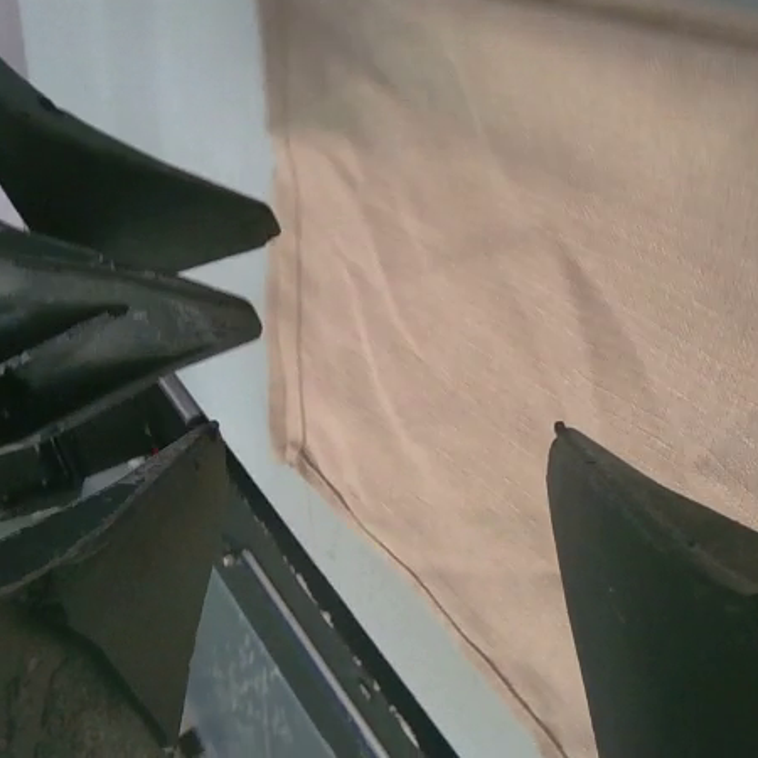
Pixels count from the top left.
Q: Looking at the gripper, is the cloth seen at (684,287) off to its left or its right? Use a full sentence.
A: To center on the cloth seen at (684,287), the arm must translate right.
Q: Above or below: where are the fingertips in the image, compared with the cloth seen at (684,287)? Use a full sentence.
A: The fingertips appear below the cloth seen at (684,287) in the image.
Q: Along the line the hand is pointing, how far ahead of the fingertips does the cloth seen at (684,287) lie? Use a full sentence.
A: The axial distance from the jaws to the cloth seen at (684,287) is 0.047 m.
